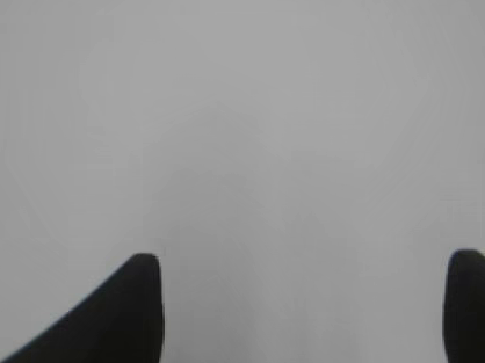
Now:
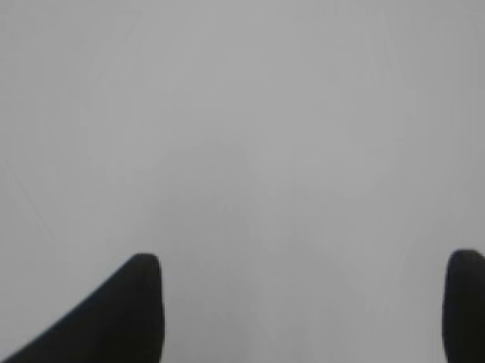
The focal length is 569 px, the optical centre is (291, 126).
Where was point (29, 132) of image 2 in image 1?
[29, 105]
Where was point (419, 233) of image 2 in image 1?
[426, 212]
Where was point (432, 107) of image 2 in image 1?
[441, 79]
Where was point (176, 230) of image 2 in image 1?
[180, 207]
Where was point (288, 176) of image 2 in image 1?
[293, 152]
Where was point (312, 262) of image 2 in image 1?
[318, 241]
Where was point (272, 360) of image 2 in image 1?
[277, 340]
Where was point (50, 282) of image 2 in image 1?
[53, 260]
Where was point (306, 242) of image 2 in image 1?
[312, 221]
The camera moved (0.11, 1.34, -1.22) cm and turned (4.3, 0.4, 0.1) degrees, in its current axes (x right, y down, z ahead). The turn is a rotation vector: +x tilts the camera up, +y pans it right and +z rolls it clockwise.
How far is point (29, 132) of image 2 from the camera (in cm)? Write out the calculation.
In image 1: (29, 105)
Lens distortion: small
Without the rotation = (29, 105) rotated by (-4.3, -0.4, -0.1) degrees = (24, 148)
Disparity in y = 148 - 132 = 16 px
Pixels from centre = 148 - 126 = 22 px
Depth = (focal length * move down - pixels from centre * move ahead) / disparity = (569 * 1.34 - 22 * (-1.22)) / 16 = (762.46 - (-26.84)) / 16 = 789.3 / 16 = 49.3 cm
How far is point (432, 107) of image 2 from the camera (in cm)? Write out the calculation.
In image 1: (441, 79)
Lens distortion: small
Without the rotation = (441, 79) rotated by (-4.3, -0.4, -0.1) degrees = (436, 122)
Disparity in y = 122 - 107 = 15 px
Pixels from centre = 122 - 126 = -4 px
Depth = (focal length * move down - pixels from centre * move ahead) / disparity = (569 * 1.34 - (-4) * (-1.22)) / 15 = (762.46 - 4.88) / 15 = 757.58 / 15 = 50.5 cm
